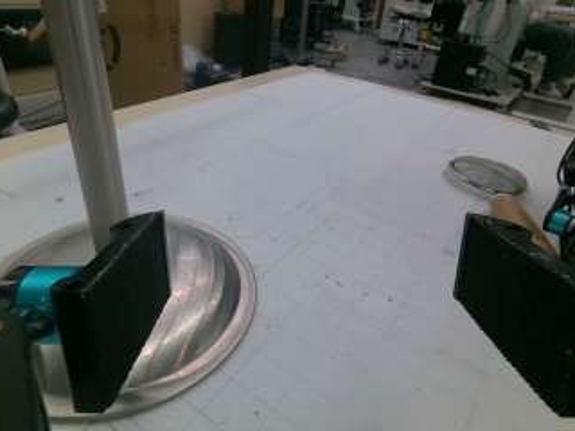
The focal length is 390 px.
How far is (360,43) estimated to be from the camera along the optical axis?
179.32 inches

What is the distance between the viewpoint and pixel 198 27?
302.0 centimetres

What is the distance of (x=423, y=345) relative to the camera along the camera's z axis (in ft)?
0.678

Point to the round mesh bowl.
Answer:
[487,173]

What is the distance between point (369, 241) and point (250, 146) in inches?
6.95

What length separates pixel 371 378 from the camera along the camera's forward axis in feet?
0.613

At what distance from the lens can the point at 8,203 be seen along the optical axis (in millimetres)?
274

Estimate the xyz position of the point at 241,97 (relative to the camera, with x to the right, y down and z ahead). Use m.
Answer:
(-0.063, -0.161, 0.532)

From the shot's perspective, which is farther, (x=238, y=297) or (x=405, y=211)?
(x=405, y=211)

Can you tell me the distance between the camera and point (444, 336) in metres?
0.213

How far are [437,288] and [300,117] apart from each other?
302 mm

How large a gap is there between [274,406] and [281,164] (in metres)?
0.240

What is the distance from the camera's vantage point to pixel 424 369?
195 millimetres

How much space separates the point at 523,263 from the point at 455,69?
3.312 metres

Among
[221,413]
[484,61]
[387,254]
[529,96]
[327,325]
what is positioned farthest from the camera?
[529,96]

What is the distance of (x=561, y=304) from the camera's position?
68 millimetres

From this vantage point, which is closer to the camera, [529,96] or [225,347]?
[225,347]

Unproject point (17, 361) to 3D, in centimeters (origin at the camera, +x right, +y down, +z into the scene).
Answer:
(-3.7, 2.0, 5.1)
